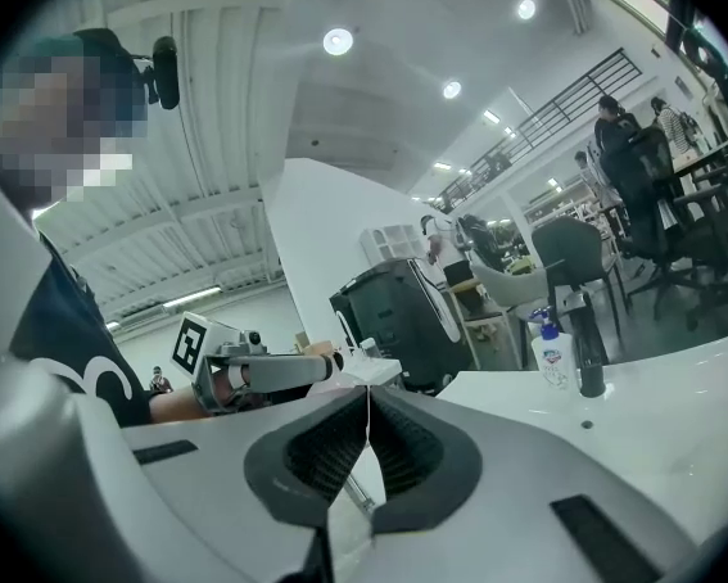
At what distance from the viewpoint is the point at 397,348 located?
1306mm

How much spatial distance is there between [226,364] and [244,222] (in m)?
2.95

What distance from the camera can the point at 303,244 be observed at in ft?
5.60

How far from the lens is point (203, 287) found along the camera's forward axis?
315.5 cm

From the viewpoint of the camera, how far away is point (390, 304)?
1.33 meters

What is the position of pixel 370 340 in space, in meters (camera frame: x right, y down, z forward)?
(0.030, 0.236, 0.904)

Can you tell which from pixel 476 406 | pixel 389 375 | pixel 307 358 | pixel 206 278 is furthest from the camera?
pixel 206 278

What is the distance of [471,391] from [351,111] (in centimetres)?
575.9

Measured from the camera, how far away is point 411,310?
133.2cm

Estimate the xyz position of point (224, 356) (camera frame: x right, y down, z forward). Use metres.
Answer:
(-0.145, 0.067, 0.170)

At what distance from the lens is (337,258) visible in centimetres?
259.9

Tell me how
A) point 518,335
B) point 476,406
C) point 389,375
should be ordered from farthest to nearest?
point 518,335
point 389,375
point 476,406

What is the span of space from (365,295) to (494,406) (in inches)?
45.96

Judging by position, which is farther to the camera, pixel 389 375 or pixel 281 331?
pixel 281 331

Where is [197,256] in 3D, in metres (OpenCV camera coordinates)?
(-2.700, -0.566, 2.548)

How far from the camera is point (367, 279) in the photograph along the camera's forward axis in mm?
1387

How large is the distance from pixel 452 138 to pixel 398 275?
6.96 metres

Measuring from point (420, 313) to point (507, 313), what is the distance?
588mm

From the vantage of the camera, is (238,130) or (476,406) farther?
(238,130)

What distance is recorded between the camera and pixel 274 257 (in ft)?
10.92

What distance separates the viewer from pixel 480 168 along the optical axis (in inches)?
187.61

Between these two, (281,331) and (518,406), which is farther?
(281,331)

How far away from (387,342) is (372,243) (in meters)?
1.77
